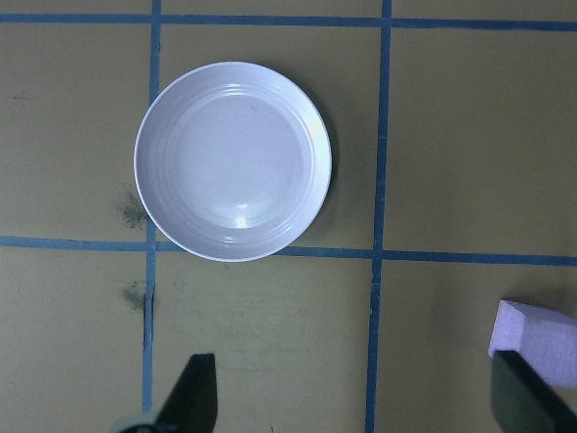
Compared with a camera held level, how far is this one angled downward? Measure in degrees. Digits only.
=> 82
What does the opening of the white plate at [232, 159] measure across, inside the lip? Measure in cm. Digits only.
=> 19
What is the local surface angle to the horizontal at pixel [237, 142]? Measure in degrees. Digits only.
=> 1
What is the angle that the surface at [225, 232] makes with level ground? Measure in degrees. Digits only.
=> 26
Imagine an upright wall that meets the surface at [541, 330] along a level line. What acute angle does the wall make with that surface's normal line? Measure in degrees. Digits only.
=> 5
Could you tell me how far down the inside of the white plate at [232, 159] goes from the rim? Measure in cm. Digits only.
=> 2
